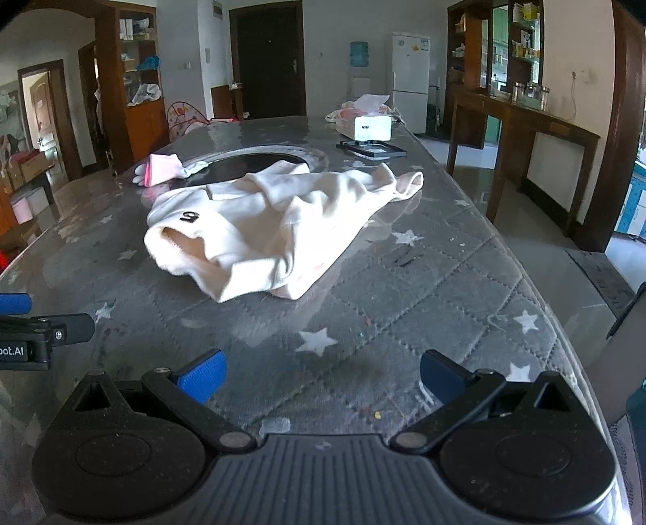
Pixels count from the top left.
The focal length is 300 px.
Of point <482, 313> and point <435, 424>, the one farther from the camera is point <482, 313>.
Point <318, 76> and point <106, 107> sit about 2.83 m from each other.
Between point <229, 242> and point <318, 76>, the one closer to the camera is point <229, 242>.
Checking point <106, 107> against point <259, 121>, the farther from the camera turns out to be point <106, 107>.
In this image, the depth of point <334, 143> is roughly 0.58 m.
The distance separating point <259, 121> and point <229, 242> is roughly 0.81 m.
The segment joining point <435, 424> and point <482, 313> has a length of 0.16 m.
